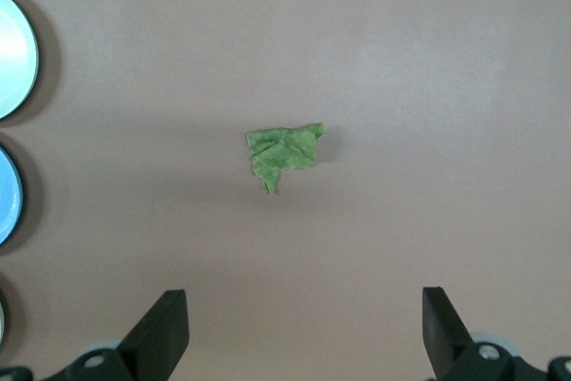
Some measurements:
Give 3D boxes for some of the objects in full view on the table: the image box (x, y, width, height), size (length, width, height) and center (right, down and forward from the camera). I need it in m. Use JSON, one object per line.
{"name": "green cloth", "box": [246, 123, 78, 71], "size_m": [0.105, 0.088, 0.036], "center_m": [0.004, -0.044, 0.557]}

